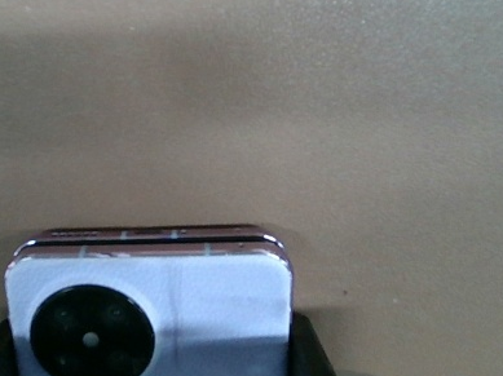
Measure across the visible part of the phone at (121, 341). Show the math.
Actual span ≈ 7.0 cm
Endpoints: (14, 341), (287, 341)
Span in the image = 287 - 14 = 273 px
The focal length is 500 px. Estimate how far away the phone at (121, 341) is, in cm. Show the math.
Depth = focal length * actual span / span in the image = 500 * 7.0 / 273 = 12.8 cm
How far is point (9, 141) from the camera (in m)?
0.131
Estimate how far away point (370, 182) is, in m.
0.132
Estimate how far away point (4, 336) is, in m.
0.139
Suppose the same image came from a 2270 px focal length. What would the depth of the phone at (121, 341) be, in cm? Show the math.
Depth = focal length * actual span / span in the image = 2270 * 7.0 / 273 = 58.2 cm
